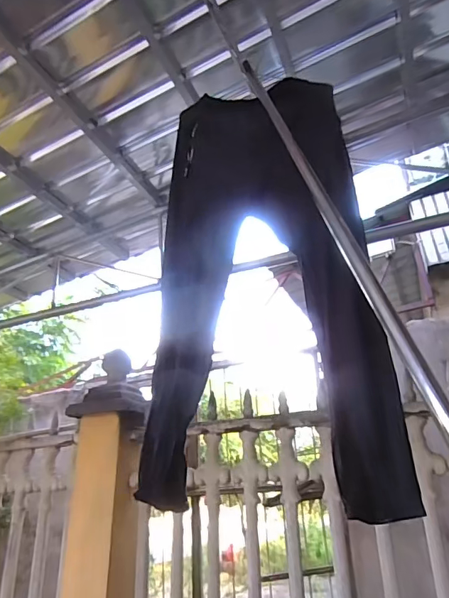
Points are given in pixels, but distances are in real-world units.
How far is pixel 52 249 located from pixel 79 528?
1585mm

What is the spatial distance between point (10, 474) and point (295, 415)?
1583 mm

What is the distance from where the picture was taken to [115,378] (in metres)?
2.307

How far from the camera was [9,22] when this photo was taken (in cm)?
152.2

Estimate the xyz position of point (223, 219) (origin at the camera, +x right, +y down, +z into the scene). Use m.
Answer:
(-0.002, -0.170, 0.956)

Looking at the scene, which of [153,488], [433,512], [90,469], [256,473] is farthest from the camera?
[90,469]

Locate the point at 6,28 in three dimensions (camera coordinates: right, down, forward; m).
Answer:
(-0.743, -0.919, 1.513)

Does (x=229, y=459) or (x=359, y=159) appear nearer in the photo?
(x=229, y=459)

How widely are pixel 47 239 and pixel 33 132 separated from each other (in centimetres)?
60.6

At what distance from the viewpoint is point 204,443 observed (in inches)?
82.45

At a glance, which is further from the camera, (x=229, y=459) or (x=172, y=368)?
(x=229, y=459)

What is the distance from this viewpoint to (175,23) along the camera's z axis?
5.771 feet

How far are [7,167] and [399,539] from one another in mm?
2407

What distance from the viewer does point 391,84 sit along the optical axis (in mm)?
2096

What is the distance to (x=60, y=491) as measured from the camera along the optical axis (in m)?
2.308

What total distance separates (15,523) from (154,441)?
6.502 ft

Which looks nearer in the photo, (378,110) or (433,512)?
(433,512)

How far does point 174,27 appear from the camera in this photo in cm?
174.9

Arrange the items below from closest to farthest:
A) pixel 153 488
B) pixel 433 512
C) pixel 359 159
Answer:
1. pixel 153 488
2. pixel 433 512
3. pixel 359 159

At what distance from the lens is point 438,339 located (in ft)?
8.403

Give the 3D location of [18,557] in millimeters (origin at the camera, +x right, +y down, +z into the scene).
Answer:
(-1044, 1311, 2259)

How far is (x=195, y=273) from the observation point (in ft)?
3.075

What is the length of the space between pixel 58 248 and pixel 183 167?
1766 mm
